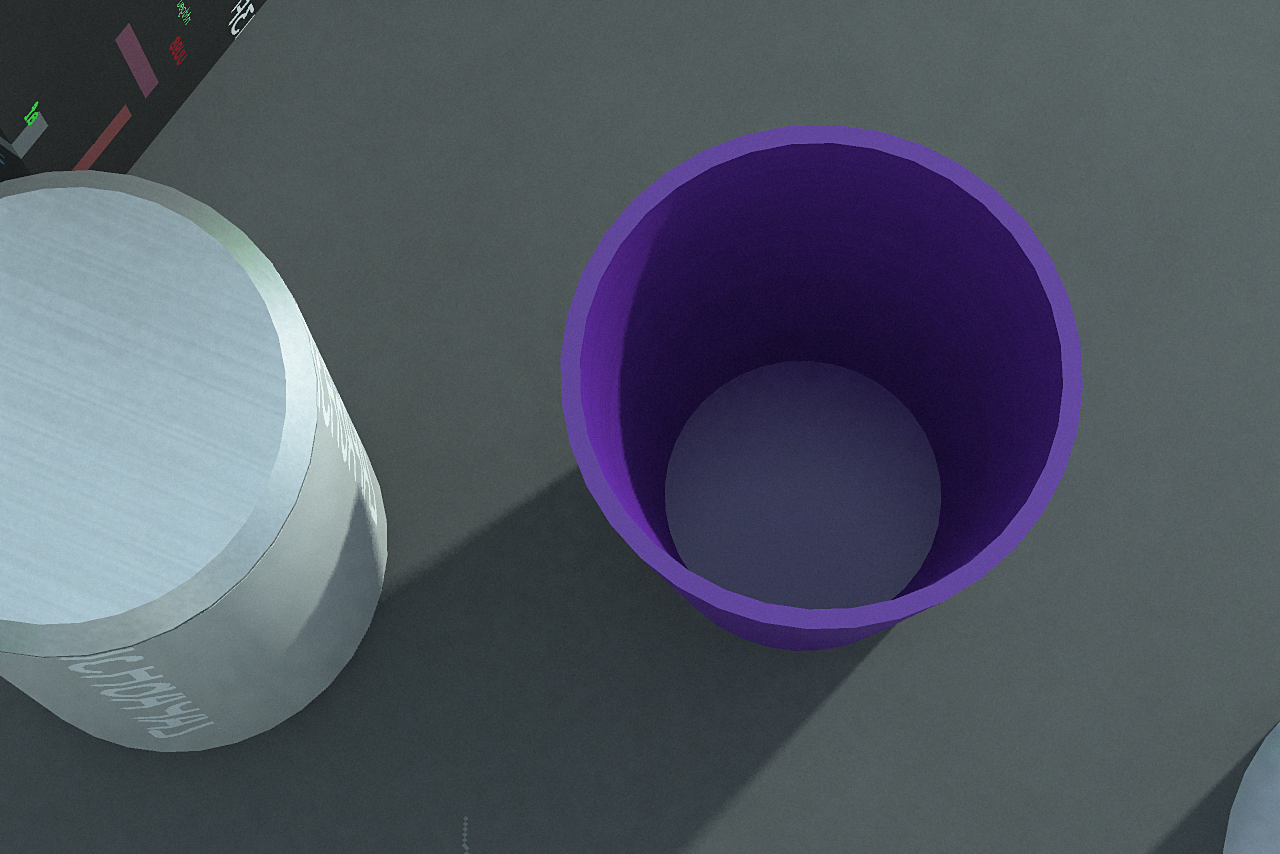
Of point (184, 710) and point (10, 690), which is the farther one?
point (10, 690)

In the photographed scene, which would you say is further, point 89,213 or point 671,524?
point 671,524

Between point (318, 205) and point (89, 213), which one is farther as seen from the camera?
point (318, 205)

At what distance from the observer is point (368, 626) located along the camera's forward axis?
0.537 metres

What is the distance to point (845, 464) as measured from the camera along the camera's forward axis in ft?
1.786

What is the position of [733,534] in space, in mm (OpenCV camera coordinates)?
(17, 19, 542)

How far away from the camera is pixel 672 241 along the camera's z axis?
48.2cm

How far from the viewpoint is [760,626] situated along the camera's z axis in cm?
46.7

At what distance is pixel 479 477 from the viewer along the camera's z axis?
1.802 feet

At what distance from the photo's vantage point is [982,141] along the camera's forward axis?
1.847 feet

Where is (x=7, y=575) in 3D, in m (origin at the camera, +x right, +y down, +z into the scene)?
(-0.091, 0.021, 0.434)

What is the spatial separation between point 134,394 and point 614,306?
3.15 inches

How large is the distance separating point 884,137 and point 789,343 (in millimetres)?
79

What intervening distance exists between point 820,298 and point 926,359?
0.84 inches

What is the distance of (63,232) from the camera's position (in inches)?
17.58

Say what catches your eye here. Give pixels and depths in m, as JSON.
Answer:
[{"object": "cup", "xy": [820, 381], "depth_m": 0.548}]

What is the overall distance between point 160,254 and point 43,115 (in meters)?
0.080

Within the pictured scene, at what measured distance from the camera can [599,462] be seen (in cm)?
45.9
